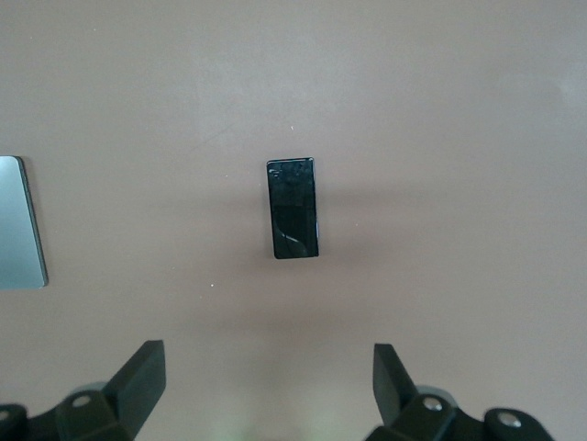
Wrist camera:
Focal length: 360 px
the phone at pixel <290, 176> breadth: 7.2 cm.
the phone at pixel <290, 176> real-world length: 15.7 cm.
